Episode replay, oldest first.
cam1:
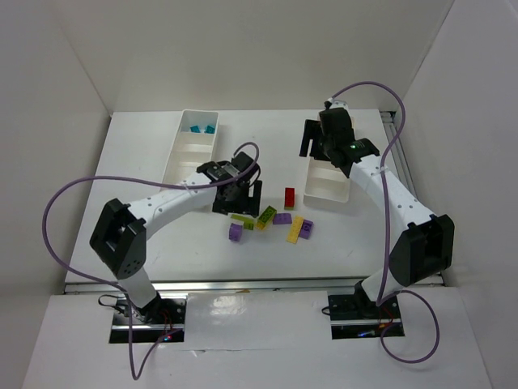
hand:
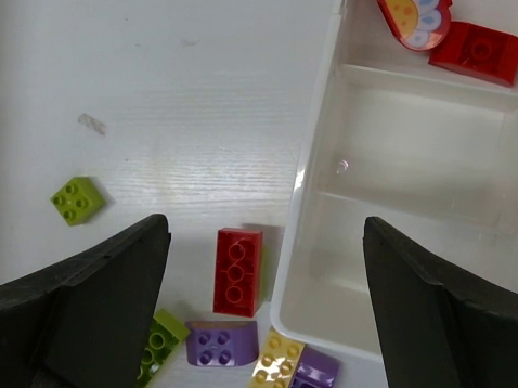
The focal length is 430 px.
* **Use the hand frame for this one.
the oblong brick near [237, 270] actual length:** 0.067 m
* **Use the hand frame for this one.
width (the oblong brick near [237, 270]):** 0.036 m
